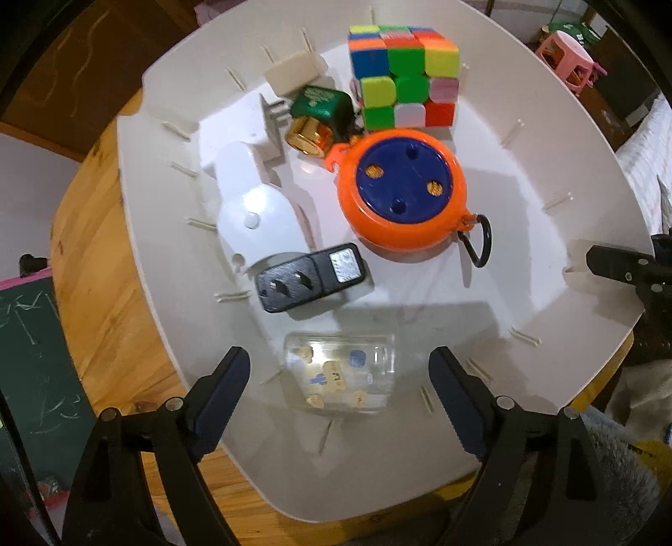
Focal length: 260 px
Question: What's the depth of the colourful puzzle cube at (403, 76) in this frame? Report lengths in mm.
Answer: Roughly 98 mm

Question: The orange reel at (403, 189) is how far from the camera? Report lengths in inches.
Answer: Roughly 5.0 in

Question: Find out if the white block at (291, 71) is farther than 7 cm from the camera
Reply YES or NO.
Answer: YES

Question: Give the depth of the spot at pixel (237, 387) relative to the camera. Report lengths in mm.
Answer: Roughly 95 mm

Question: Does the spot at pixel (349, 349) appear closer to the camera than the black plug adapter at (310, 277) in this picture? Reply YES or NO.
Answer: NO

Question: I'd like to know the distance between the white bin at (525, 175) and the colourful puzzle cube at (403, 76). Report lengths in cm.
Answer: Roughly 10.9 cm

